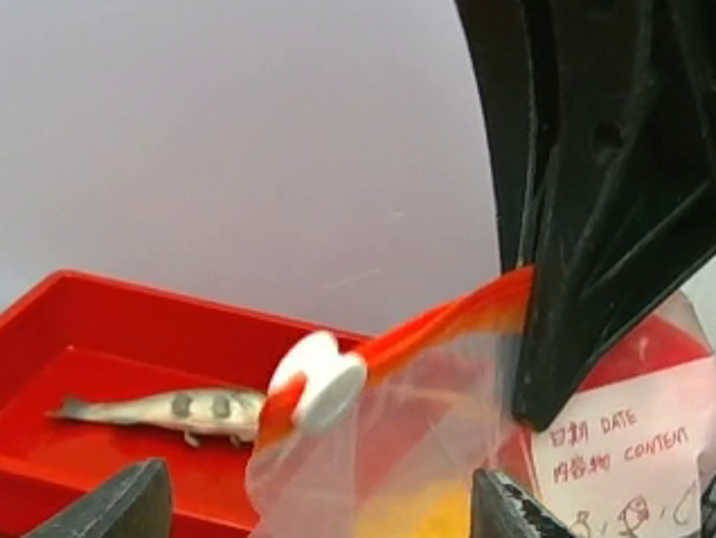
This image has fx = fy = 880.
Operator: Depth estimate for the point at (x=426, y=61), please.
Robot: 789 mm
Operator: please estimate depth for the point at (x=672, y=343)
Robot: 265 mm
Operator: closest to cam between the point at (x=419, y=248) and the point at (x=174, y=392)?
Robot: the point at (x=174, y=392)
